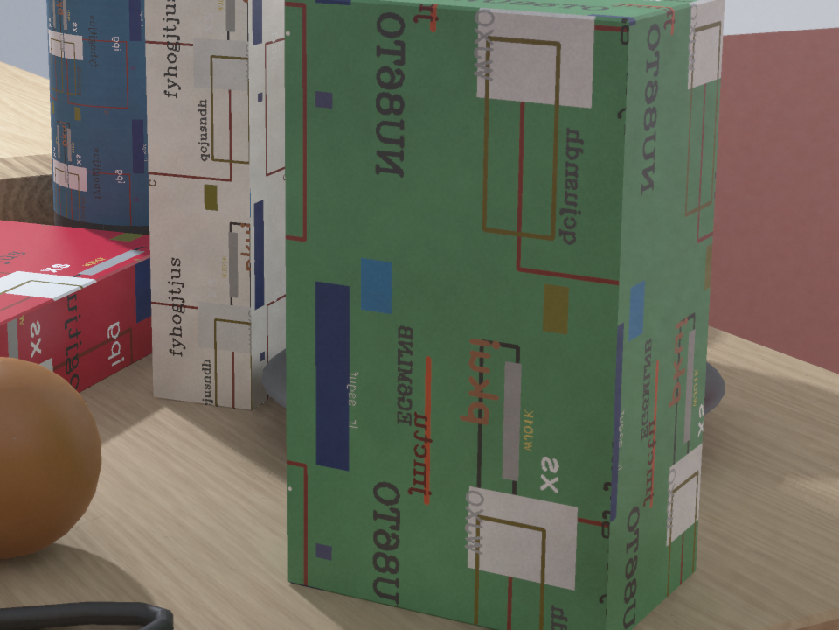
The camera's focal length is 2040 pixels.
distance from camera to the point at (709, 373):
27.6 in
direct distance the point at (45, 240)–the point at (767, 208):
129.9 in
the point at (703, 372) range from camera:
22.0 in
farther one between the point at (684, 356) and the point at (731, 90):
the point at (731, 90)
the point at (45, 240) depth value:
31.3 in
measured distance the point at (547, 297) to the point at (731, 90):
198.3 in
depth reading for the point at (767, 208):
156.8 in
